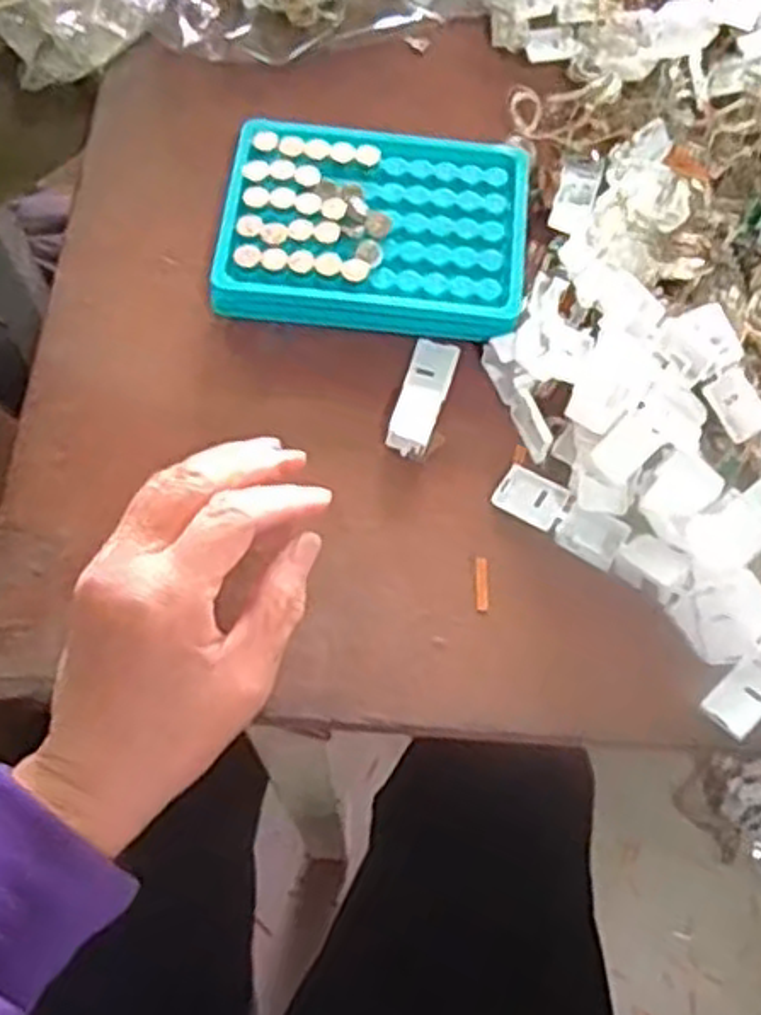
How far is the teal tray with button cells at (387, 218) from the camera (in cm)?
45.2
